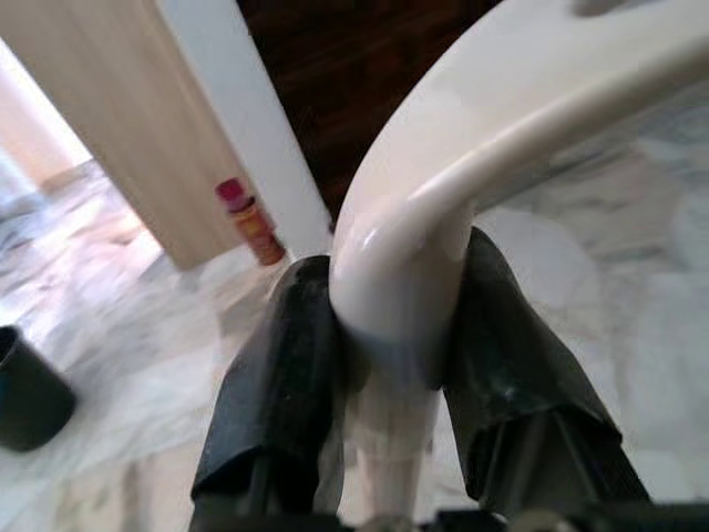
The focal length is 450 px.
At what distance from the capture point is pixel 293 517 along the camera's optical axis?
3.39 inches

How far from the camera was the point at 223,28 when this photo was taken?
869 millimetres

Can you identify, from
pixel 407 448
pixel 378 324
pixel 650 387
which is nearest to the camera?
pixel 378 324

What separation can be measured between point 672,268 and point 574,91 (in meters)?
1.078

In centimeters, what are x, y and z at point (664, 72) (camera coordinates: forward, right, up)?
(6.3, 4.4, 2.7)

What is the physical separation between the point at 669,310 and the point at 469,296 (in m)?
1.012

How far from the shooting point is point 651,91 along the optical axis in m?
0.067

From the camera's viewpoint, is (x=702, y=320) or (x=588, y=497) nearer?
(x=588, y=497)

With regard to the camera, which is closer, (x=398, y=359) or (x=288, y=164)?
(x=398, y=359)

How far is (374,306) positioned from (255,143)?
998 mm

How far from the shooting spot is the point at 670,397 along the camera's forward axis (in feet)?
2.596

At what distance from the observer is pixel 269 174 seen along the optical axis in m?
1.052

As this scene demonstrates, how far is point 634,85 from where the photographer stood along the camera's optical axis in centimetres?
6.5

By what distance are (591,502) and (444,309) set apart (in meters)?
0.043

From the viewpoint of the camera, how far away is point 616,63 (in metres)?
0.064

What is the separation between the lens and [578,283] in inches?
39.01

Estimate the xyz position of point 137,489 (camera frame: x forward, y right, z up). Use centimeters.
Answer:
(99.0, -47.9, -51.0)

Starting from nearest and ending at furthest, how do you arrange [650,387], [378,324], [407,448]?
[378,324], [407,448], [650,387]

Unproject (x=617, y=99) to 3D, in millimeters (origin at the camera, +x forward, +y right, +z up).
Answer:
(67, 40, 24)

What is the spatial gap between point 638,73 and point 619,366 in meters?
0.929

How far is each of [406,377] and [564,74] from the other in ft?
0.182

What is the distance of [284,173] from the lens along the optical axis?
1.060 m
